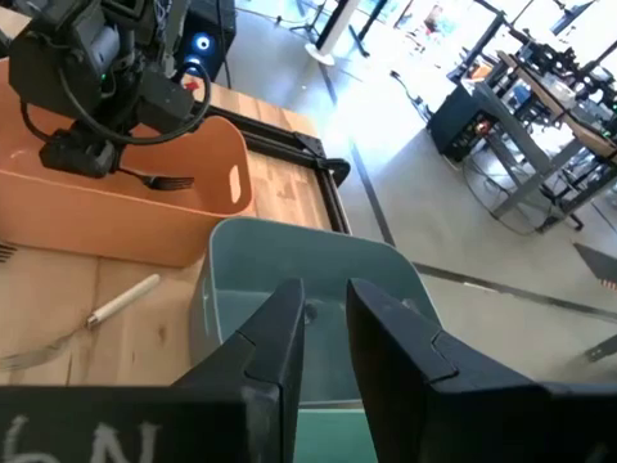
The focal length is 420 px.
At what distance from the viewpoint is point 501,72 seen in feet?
11.779

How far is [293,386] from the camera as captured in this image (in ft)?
0.249

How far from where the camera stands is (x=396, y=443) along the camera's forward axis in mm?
76

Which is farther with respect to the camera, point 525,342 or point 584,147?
point 584,147

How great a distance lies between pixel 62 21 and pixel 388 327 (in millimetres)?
295

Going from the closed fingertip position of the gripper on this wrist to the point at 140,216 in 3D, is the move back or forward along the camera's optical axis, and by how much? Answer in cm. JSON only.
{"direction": "forward", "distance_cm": 29.2}

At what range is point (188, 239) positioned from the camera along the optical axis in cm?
44.6

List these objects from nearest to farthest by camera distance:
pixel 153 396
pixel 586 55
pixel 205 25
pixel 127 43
pixel 153 396 < pixel 127 43 < pixel 205 25 < pixel 586 55

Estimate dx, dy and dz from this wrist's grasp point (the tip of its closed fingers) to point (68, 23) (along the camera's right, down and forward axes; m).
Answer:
(-0.163, -0.153, 0.154)

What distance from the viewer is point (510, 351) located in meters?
2.233

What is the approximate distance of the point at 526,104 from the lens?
3433 mm

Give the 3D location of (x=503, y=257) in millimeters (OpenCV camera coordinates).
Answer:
(1339, 181, 2921)

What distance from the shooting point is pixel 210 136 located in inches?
21.60

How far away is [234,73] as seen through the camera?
2.807 metres

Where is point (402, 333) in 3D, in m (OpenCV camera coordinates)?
(0.017, 0.018, 0.076)

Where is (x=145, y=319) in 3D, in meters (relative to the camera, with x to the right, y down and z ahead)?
(-0.172, 0.093, 0.437)

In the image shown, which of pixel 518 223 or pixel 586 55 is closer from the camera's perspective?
pixel 518 223

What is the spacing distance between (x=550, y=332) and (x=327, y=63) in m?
2.781

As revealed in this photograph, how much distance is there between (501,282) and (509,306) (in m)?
0.197

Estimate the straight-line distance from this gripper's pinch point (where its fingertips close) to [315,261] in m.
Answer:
0.412

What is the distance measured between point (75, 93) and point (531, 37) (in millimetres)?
4129

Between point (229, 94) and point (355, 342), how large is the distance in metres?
0.809

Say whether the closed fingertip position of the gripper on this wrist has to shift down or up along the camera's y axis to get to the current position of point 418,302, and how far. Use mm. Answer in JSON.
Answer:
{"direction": "down", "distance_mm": 69}

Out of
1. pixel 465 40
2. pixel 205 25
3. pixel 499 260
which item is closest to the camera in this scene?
pixel 205 25

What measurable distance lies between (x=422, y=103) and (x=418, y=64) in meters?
0.852

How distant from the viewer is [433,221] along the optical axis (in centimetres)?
278.0
